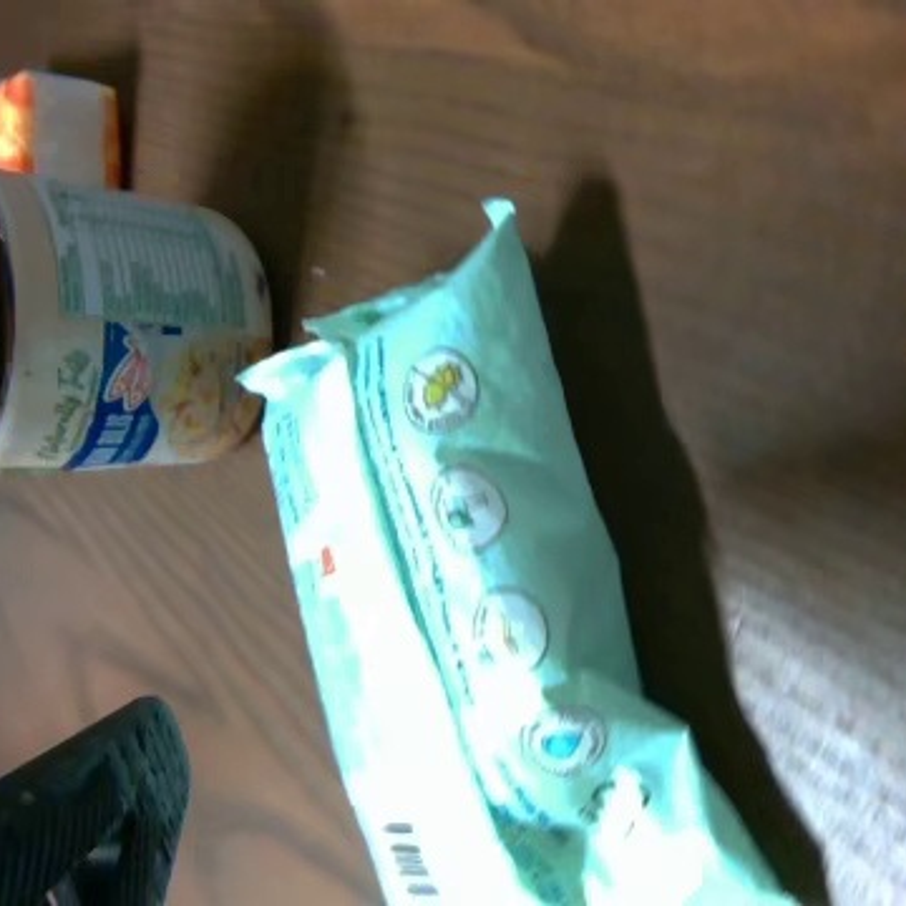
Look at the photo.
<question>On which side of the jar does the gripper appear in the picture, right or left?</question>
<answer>right</answer>
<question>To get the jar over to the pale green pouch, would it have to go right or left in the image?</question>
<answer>right</answer>
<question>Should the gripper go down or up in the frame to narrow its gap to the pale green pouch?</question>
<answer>down</answer>
